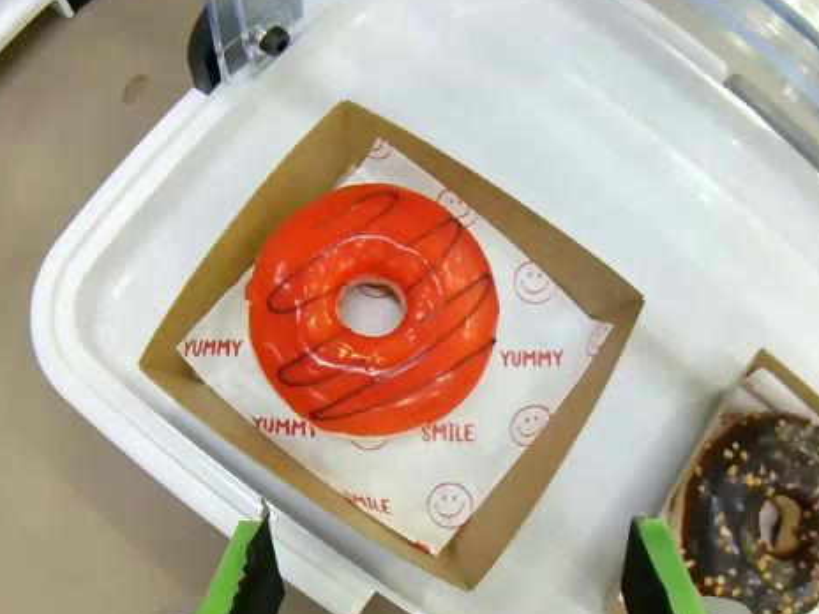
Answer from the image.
Query: From the camera, how far is the brown cardboard box at x=339, y=140, in inches?
Result: approximately 9.5 in
Query: Can you tell whether the brown cardboard box at x=339, y=140 is broader than 3 in? True or false?
Result: true
